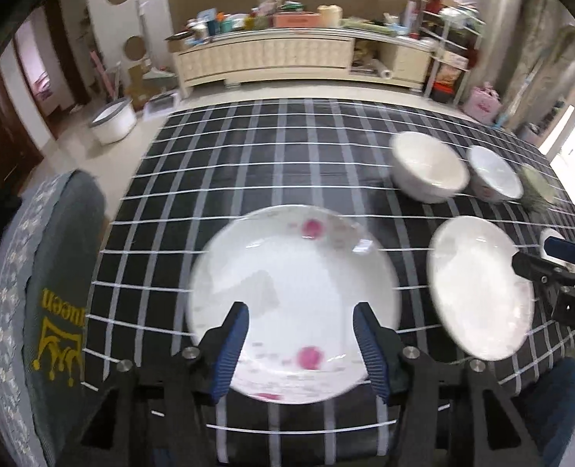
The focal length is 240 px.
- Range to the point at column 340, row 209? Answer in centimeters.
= 28.7
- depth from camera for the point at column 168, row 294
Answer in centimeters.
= 23.5
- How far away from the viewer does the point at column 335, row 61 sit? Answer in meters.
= 1.228
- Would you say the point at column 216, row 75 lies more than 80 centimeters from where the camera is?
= yes
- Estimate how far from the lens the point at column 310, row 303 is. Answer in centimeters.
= 21.9
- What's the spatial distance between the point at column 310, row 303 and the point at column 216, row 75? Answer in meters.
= 1.612
